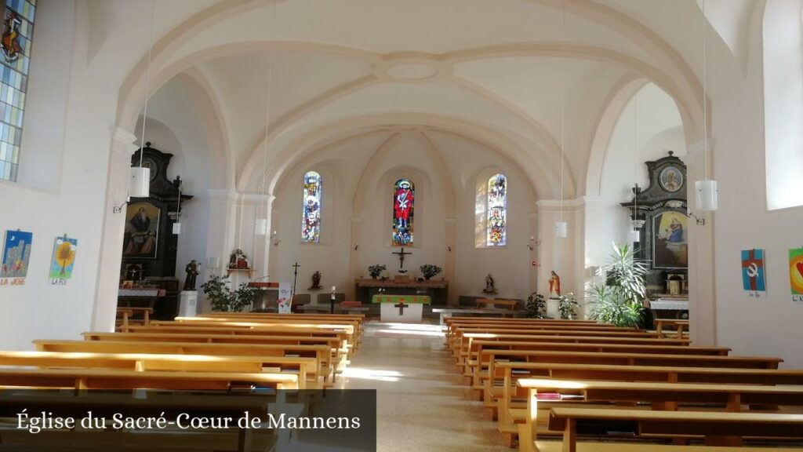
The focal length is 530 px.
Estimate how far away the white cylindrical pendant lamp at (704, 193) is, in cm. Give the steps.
Edges: (706, 179), (706, 211)
Physical size ≈ 39.2 cm
Size in pixels = 211 − 179 = 32 px
Distance from the camera = focal length × physical size ÷ size in pixels = 530 × 39.2 ÷ 32 = 649.2 cm
